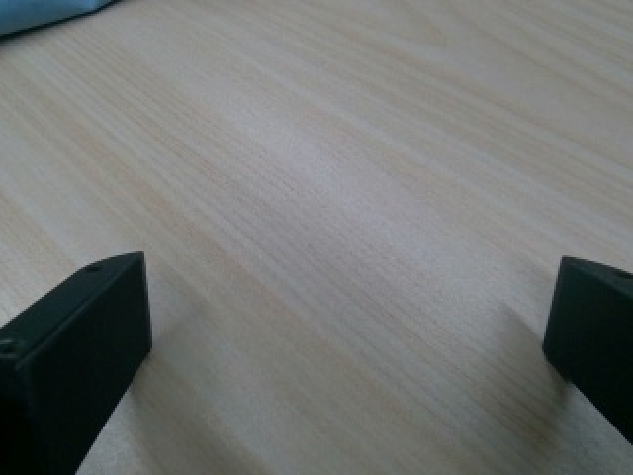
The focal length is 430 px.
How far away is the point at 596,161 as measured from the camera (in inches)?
4.90

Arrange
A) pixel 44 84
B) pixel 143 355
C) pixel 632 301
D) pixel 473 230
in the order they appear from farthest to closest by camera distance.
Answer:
pixel 44 84, pixel 473 230, pixel 143 355, pixel 632 301

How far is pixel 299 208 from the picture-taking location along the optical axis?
115 mm

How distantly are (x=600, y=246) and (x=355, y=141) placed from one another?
0.07m

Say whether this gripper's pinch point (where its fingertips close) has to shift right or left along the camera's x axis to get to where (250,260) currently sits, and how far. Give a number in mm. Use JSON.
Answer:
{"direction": "left", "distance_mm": 22}

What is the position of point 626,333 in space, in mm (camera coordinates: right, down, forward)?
(48, 15, 67)

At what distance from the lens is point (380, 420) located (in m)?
0.09

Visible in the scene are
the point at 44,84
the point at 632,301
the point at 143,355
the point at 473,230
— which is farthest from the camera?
the point at 44,84

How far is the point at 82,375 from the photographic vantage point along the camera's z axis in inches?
2.34

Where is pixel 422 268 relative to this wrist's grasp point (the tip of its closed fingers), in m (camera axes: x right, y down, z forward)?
(0.021, 0.001, -0.004)

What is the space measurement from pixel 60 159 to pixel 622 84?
6.86 inches

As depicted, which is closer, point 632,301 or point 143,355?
point 632,301

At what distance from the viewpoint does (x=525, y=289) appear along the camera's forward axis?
0.11m

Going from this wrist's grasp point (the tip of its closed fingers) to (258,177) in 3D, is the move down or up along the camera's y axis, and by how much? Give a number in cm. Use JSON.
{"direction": "up", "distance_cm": 2.3}

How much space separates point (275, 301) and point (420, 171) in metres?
0.06

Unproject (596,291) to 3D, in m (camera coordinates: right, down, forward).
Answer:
(0.047, 0.009, 0.073)

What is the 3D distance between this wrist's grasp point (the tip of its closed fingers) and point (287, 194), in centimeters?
2.3

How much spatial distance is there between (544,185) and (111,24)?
0.15 metres

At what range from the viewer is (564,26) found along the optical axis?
152 millimetres

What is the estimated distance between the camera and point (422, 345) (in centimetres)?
9.9

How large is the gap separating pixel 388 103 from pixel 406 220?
1.63 inches

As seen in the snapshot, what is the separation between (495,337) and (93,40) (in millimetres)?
155

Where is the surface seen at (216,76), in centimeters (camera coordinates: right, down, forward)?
(-3.2, -5.2, 13.7)

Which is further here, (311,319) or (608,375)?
(311,319)

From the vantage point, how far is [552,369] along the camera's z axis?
3.84 inches

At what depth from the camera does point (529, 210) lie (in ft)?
0.38

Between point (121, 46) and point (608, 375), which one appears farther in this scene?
point (121, 46)
